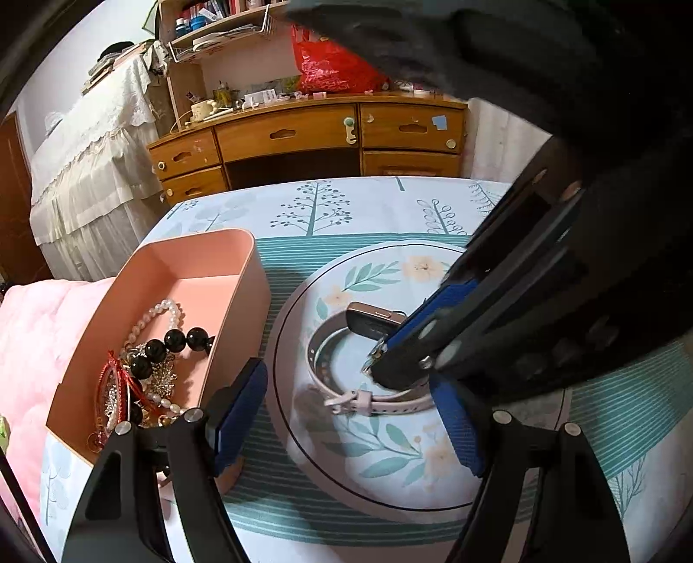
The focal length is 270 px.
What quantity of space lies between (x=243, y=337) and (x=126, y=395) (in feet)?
0.271

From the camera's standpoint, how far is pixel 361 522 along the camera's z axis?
8.9 cm

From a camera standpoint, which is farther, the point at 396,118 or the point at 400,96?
the point at 396,118

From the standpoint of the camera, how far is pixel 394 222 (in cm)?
24.5

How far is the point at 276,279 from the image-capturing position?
20.3 cm

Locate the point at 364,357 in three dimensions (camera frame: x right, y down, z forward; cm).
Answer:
(1.1, 3.7, 15.1)

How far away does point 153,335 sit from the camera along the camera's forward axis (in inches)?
6.60

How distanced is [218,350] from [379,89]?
108.7cm

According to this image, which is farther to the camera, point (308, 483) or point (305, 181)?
point (305, 181)

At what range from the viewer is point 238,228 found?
0.567ft

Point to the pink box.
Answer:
[243, 260]

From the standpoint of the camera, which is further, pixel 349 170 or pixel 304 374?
pixel 349 170

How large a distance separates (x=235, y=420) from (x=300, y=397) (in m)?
0.063

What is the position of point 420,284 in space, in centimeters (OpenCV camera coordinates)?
(5.4, -0.7, 18.8)

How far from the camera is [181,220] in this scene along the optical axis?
0.299 m

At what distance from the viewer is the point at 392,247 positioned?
0.219 m

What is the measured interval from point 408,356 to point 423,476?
64mm

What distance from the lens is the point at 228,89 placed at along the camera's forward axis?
95.2 cm
